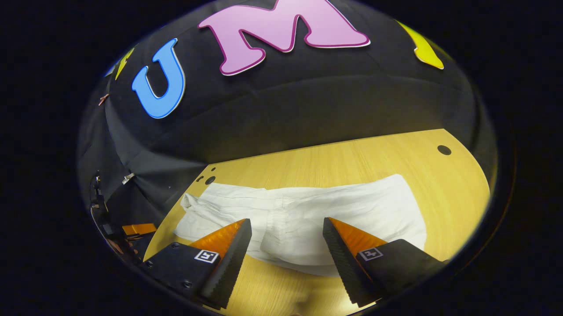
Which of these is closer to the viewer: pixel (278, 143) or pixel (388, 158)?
pixel (388, 158)
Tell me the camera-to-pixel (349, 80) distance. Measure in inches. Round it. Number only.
11
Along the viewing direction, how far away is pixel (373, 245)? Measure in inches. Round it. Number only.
3
